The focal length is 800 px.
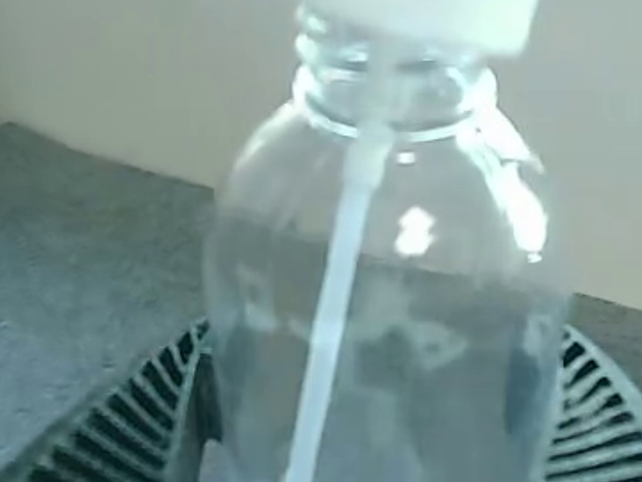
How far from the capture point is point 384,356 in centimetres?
9.6

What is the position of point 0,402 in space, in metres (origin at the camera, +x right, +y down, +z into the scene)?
(-0.166, 0.083, 0.428)

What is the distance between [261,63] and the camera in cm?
58.8

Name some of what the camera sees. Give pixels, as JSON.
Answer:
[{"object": "round clear plastic bottle", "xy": [380, 338]}]

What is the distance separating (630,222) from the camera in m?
0.481

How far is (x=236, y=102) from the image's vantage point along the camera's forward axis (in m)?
0.616

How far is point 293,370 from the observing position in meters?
0.101

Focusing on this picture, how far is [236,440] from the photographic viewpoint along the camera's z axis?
11.2cm

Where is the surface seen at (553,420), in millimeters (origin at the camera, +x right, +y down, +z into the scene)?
(29, 22, 104)

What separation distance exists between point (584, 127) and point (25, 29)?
0.512m

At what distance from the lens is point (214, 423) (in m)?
0.114

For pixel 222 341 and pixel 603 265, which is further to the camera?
pixel 603 265

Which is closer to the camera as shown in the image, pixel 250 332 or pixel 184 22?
pixel 250 332

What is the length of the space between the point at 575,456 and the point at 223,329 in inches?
1.79

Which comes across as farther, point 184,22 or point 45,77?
point 45,77

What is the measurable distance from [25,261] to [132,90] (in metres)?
0.191

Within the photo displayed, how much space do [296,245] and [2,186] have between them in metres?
0.634

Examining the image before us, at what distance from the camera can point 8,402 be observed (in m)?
0.428
